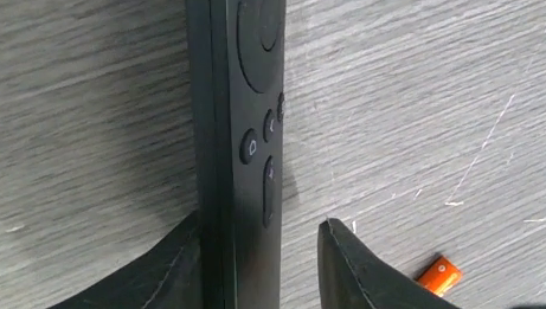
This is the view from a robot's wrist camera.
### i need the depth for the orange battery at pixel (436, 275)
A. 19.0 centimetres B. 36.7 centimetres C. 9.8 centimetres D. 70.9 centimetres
A.

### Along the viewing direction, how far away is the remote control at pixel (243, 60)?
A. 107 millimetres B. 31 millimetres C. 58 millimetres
A.

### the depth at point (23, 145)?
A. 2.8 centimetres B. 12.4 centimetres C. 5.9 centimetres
B.

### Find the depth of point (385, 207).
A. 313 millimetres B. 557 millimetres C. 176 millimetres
C.

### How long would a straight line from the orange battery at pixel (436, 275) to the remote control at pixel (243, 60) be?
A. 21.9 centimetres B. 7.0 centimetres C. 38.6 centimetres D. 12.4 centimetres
D.

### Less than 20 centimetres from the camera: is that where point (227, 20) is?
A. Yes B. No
A.

